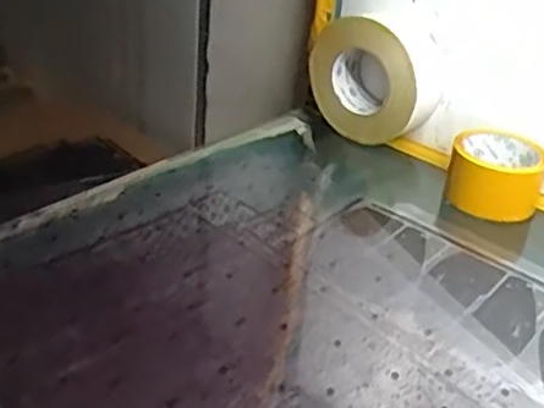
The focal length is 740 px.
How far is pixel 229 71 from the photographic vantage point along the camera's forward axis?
3.614 ft

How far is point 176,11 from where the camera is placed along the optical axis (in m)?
1.435

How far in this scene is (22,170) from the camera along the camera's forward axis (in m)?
1.214

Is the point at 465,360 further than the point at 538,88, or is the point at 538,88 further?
the point at 538,88

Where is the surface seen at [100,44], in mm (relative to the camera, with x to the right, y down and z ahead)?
(-320, -299, 1403)

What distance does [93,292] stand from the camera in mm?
577

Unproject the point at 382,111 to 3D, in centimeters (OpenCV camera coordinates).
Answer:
(12.3, -10.3, 82.9)

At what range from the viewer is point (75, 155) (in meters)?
1.262

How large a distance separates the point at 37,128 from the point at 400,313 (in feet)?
3.186

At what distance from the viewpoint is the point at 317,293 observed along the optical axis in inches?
23.63

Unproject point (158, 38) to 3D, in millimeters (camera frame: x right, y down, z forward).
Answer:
(-222, -324, 1461)

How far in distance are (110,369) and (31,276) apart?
0.419 feet

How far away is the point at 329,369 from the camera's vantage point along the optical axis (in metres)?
0.523

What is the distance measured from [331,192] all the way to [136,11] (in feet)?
2.195

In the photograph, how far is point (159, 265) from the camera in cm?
61.8

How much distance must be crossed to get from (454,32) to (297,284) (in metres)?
0.363

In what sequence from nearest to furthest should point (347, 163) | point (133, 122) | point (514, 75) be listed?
point (514, 75) → point (347, 163) → point (133, 122)

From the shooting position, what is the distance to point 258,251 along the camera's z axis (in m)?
0.647

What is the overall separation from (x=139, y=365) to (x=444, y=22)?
0.502 meters

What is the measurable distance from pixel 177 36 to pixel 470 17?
2.590 feet

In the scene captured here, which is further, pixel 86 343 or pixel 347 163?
pixel 347 163

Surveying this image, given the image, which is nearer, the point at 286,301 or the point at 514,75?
the point at 286,301

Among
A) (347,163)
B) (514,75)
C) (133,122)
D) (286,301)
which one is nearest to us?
(286,301)
